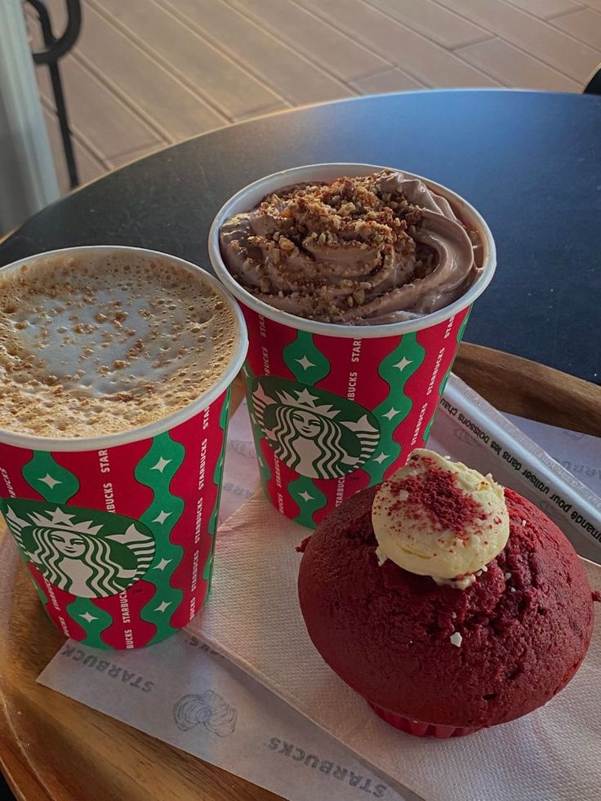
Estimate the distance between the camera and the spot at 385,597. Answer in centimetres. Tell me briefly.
It's roughly 38 centimetres from the lens.
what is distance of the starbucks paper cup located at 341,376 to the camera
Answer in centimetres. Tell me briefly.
Maybe 41 centimetres.
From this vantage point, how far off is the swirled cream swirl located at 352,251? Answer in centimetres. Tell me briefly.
Approximately 40 centimetres.
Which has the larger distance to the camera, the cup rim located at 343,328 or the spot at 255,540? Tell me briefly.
The spot at 255,540, it's more distant.
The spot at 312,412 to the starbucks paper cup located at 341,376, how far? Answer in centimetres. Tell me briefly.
My estimate is 2 centimetres.
